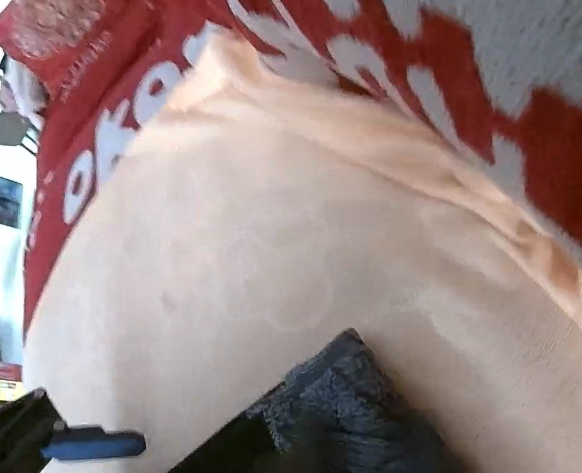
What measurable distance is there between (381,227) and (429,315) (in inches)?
1.42

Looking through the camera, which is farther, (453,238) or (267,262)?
(267,262)

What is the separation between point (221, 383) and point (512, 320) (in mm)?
112

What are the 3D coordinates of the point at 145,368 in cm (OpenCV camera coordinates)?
(-7.6, 6.2, 17.9)

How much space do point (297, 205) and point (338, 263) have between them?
0.033 metres

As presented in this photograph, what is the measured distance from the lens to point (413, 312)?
0.379 feet

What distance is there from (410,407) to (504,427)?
30 mm

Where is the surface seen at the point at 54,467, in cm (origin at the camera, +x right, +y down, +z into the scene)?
(-17.8, 14.3, 20.2)

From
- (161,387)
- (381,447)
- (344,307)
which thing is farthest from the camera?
(161,387)

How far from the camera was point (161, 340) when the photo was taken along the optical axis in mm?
178

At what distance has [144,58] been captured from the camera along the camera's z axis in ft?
1.165

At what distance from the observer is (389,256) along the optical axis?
0.419ft

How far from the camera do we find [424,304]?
4.53 inches

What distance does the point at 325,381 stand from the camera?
121mm

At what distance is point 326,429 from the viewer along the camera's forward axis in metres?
0.113

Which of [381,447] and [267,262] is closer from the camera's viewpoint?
[381,447]

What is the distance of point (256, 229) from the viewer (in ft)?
0.535

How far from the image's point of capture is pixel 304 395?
12.4 cm

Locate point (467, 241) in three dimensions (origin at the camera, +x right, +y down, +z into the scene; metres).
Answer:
(0.057, 0.000, 0.118)

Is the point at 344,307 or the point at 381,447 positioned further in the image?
the point at 344,307

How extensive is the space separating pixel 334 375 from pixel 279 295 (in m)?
0.039

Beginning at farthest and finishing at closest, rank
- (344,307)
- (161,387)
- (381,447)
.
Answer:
(161,387)
(344,307)
(381,447)
